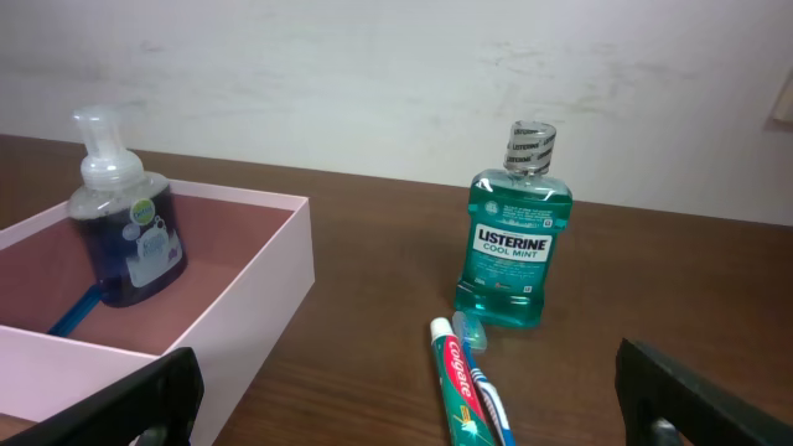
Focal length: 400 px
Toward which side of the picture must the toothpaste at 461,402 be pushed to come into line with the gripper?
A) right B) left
B
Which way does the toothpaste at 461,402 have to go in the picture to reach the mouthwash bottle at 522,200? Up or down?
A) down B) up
B
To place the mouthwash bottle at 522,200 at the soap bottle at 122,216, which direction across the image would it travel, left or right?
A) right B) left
B
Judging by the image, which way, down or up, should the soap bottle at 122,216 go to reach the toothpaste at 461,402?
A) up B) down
B
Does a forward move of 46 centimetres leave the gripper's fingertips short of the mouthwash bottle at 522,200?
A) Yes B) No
B
